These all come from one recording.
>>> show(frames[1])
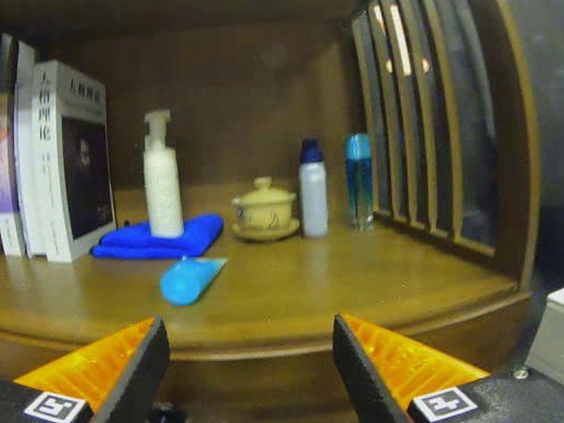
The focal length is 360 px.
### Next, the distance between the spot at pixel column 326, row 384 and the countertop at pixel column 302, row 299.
Straight-line distance, the spot at pixel column 326, row 384 to the countertop at pixel column 302, row 299: 8.1 centimeters.

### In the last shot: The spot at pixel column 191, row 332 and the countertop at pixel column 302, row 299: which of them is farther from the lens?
Comparing how far the spot at pixel column 191, row 332 and the countertop at pixel column 302, row 299 are from the camera, the farther is the countertop at pixel column 302, row 299.

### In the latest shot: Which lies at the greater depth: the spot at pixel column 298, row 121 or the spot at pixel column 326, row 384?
Of the spot at pixel column 298, row 121 and the spot at pixel column 326, row 384, the one with the larger depth is the spot at pixel column 298, row 121.

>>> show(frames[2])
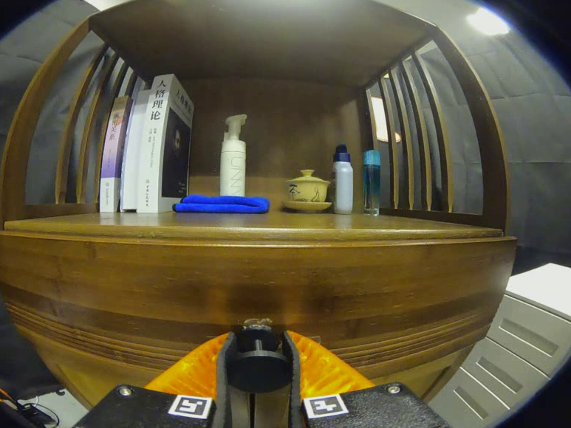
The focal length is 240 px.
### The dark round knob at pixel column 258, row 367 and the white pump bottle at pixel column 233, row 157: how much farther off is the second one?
With the dark round knob at pixel column 258, row 367 set to zero depth, the white pump bottle at pixel column 233, row 157 sits at 28.4 centimeters.

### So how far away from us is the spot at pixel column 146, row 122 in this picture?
The estimated depth of the spot at pixel column 146, row 122 from the camera is 30.3 centimeters.

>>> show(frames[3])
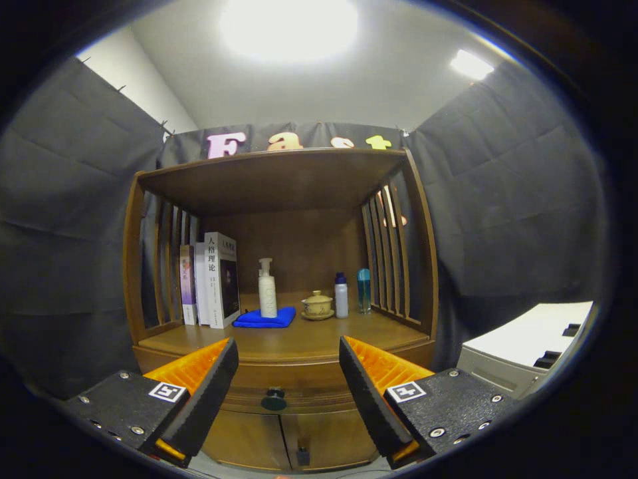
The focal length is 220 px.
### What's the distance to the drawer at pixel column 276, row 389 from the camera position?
From the lens, the drawer at pixel column 276, row 389 is about 25.8 centimeters away.

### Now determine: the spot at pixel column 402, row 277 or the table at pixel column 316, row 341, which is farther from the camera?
Of the pair the spot at pixel column 402, row 277 and the table at pixel column 316, row 341, the one farther out is the spot at pixel column 402, row 277.

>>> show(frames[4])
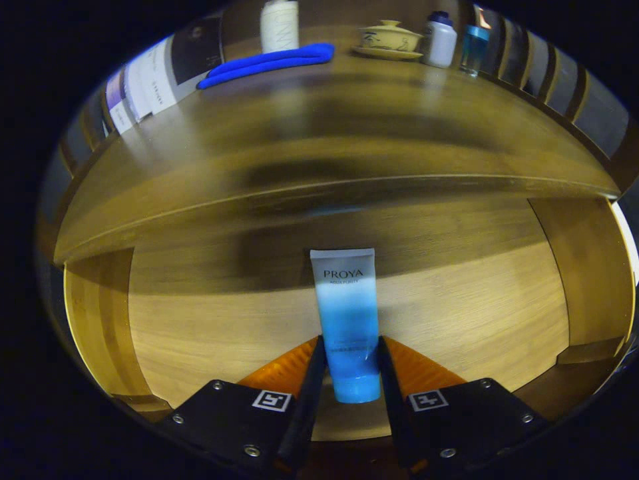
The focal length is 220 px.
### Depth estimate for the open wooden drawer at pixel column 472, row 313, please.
The camera is separated from the open wooden drawer at pixel column 472, row 313 by 13.2 centimeters.

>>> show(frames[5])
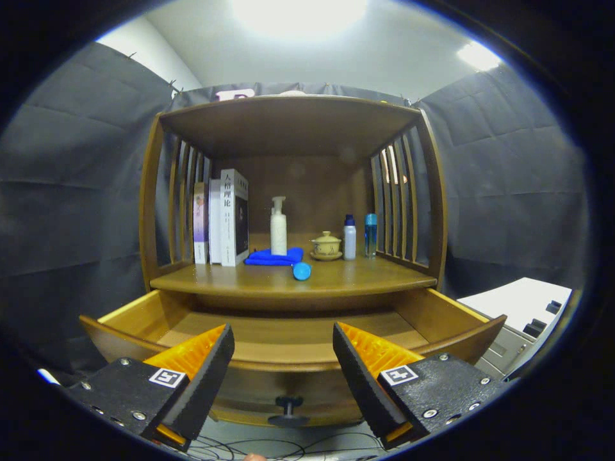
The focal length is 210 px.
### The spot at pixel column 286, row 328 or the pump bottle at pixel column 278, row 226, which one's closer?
Of the pump bottle at pixel column 278, row 226 and the spot at pixel column 286, row 328, the camera is closer to the spot at pixel column 286, row 328.

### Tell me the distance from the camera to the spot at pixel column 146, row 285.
The spot at pixel column 146, row 285 sits 28.4 centimeters from the camera.

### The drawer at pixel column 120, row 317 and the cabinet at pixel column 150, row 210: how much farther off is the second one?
The additional distance from the camera to the cabinet at pixel column 150, row 210, beyond the drawer at pixel column 120, row 317, is 12.0 centimeters.

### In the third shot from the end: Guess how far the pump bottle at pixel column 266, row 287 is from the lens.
Judging by eye, the pump bottle at pixel column 266, row 287 is 53.2 centimeters from the camera.

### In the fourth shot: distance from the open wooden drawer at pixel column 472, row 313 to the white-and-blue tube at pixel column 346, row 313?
Taking depth into account, the open wooden drawer at pixel column 472, row 313 and the white-and-blue tube at pixel column 346, row 313 are 10.3 centimeters apart.

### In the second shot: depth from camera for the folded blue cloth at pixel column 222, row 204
From where the picture was taken, the folded blue cloth at pixel column 222, row 204 is about 34.9 centimeters away.

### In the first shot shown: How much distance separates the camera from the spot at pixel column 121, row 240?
The camera is separated from the spot at pixel column 121, row 240 by 38.9 centimeters.

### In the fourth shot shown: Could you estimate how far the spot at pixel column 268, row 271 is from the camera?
The scene depth at the spot at pixel column 268, row 271 is 16.6 centimeters.

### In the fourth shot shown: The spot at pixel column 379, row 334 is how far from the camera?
In camera coordinates, the spot at pixel column 379, row 334 has a depth of 14.0 centimeters.

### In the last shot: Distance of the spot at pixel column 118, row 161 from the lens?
The range from the camera to the spot at pixel column 118, row 161 is 66.4 centimeters.

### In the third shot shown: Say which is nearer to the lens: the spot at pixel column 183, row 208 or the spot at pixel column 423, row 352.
Of the two, the spot at pixel column 183, row 208 and the spot at pixel column 423, row 352, the one nearest the camera is the spot at pixel column 423, row 352.

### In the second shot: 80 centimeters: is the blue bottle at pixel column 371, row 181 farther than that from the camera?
no

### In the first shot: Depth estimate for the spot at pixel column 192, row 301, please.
The scene depth at the spot at pixel column 192, row 301 is 26.8 centimeters.

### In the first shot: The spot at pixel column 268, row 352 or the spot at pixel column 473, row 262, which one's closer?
In the depth comparison of the spot at pixel column 473, row 262 and the spot at pixel column 268, row 352, the closer one is the spot at pixel column 268, row 352.

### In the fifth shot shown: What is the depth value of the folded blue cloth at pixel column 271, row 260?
The z-distance from the camera to the folded blue cloth at pixel column 271, row 260 is 50.4 centimeters.

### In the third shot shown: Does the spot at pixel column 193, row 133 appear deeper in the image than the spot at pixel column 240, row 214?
yes

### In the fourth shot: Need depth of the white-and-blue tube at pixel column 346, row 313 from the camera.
The distance from the camera to the white-and-blue tube at pixel column 346, row 313 is 13.1 centimeters.

